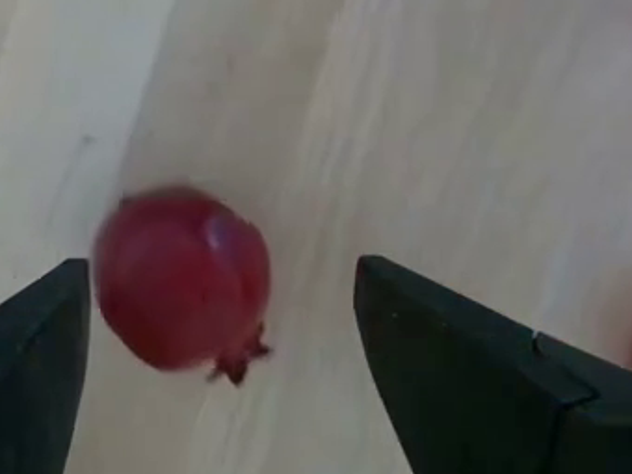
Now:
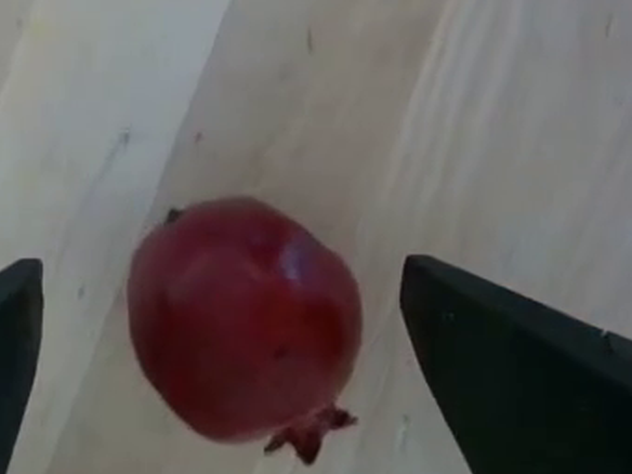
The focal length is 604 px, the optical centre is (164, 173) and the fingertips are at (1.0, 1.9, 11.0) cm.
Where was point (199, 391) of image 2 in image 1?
[150, 333]
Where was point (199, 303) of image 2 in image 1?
[149, 269]
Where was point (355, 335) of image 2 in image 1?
[262, 285]
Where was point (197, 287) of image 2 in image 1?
[147, 257]
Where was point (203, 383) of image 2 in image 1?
[152, 328]
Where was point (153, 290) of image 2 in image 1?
[112, 260]
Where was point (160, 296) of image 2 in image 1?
[118, 264]
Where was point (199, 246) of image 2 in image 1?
[143, 222]
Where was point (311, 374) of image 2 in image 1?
[232, 317]
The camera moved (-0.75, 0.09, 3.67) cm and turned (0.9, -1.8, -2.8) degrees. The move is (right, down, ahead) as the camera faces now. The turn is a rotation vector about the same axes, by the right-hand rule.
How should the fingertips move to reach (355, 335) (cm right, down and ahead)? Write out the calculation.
Match in image 1: (262, 285)
Lens distortion: small
Without the rotation = (262, 285) rotated by (-0.9, 1.8, 2.8) degrees = (276, 301)
Shift in x = 276 - 355 = -79 px
Pixels from centre = 276 - 164 = 112 px
Depth = (focal length * move right - pixels from centre * move ahead) / shift = (604 * (-0.75) - 112 * 3.67) / (-79) = (-453 - 411.04) / (-79) = -864.04 / (-79) = 10.9 cm
Right of the camera = (x - centre x) * depth / focal length = (355 - 164) * 10.9 / 604 = 3.4 cm
Down from the camera = (y - centre y) * depth / focal length = (335 - 173) * 10.9 / 604 = 2.9 cm
Offset = (right, down, depth) - fingertips = (3.4, 2.9, 10.9) - (1.0, 1.9, 11.0) = (2.4, 1.0, -0.1) cm
If I closed now, would that point be between the fingertips? maybe
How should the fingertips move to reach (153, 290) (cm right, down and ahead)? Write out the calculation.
Match in image 1: (112, 260)
Lens distortion: small
Without the rotation = (112, 260) rotated by (-0.9, 1.8, 2.8) degrees = (127, 267)
Shift in x = 127 - 153 = -26 px
Pixels from centre = 127 - 164 = -37 px
Depth = (focal length * move right - pixels from centre * move ahead) / shift = (604 * (-0.75) - (-37) * 3.67) / (-26) = (-453 - (-135.79)) / (-26) = -317.21 / (-26) = 12.2 cm
Right of the camera = (x - centre x) * depth / focal length = (153 - 164) * 12.2 / 604 = -0.2 cm
Down from the camera = (y - centre y) * depth / focal length = (290 - 173) * 12.2 / 604 = 2.4 cm
Offset = (right, down, depth) - fingertips = (-0.2, 2.4, 12.2) - (1.0, 1.9, 11.0) = (-1.2, 0.5, 1.2) cm
If I closed now, would that point be between the fingertips? maybe
